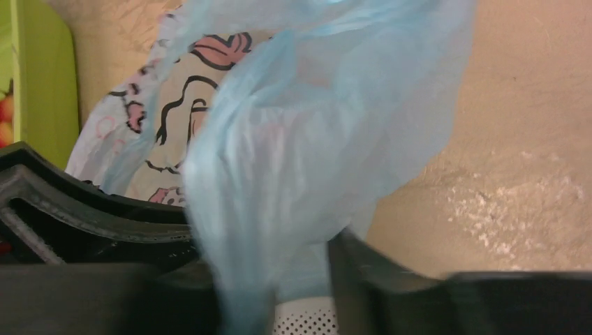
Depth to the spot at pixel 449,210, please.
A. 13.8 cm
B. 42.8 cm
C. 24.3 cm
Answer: C. 24.3 cm
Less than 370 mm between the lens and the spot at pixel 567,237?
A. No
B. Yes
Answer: B. Yes
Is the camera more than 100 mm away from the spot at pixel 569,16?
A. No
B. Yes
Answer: B. Yes
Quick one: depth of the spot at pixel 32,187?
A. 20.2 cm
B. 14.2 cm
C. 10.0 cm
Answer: C. 10.0 cm
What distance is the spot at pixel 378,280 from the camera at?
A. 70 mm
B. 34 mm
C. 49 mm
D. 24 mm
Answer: A. 70 mm
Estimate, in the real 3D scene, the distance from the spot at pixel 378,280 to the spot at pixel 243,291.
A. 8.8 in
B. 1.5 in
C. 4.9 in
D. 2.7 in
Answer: B. 1.5 in
